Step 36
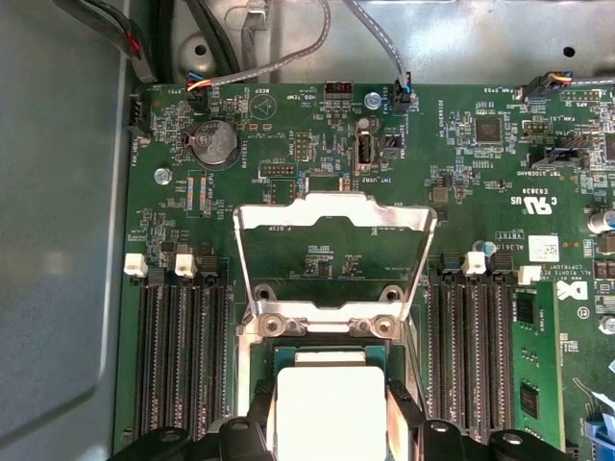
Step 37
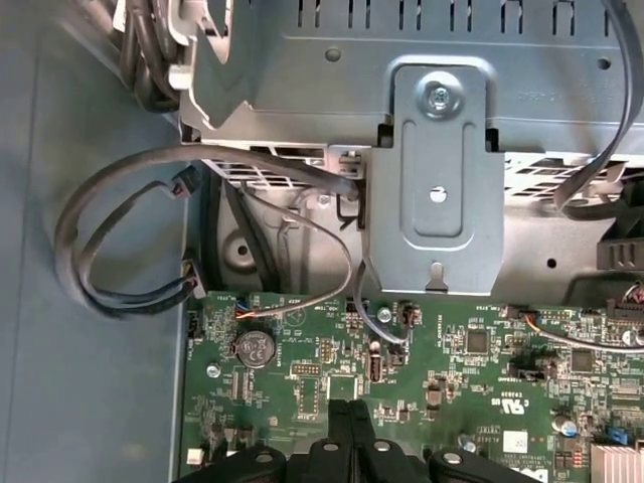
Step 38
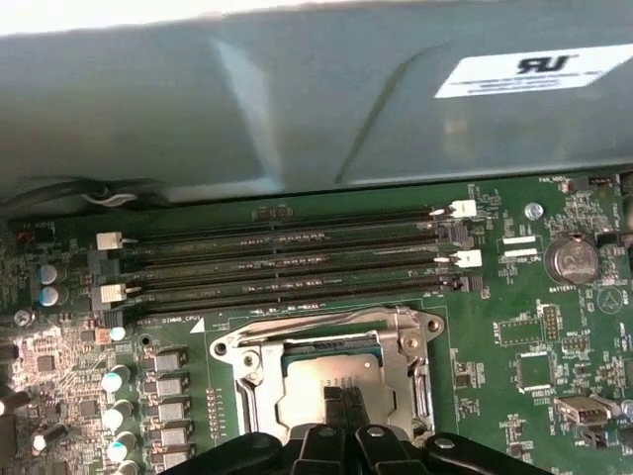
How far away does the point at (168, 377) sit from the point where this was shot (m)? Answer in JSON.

{"value_m": 0.163}

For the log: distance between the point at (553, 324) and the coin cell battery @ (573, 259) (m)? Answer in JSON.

{"value_m": 0.031}

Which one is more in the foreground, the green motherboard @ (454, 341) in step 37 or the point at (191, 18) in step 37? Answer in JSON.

{"value": "point at (191, 18) in step 37"}

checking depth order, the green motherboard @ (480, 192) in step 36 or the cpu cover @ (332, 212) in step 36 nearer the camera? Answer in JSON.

{"value": "cpu cover"}

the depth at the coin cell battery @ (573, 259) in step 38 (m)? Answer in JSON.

{"value_m": 0.173}

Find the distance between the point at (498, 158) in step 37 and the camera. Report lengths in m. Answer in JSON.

{"value_m": 0.144}

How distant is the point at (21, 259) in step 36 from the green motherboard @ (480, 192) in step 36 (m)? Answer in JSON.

{"value_m": 0.174}

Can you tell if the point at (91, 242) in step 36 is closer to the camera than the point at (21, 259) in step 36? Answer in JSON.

{"value": false}

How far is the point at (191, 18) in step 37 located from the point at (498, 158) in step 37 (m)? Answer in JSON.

{"value_m": 0.110}

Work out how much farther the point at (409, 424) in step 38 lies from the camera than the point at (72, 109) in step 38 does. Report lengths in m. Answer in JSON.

{"value_m": 0.092}

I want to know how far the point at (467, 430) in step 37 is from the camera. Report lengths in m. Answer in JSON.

{"value_m": 0.218}

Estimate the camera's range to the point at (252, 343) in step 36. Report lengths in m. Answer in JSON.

{"value_m": 0.161}

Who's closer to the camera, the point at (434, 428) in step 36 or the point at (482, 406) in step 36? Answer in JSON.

{"value": "point at (434, 428) in step 36"}

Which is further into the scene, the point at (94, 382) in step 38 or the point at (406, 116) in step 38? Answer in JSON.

{"value": "point at (94, 382) in step 38"}

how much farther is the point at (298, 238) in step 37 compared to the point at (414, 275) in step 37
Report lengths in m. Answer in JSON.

{"value_m": 0.102}

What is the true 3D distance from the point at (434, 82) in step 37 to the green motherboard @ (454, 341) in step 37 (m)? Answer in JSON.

{"value_m": 0.140}

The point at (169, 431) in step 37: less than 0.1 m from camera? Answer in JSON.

{"value": false}

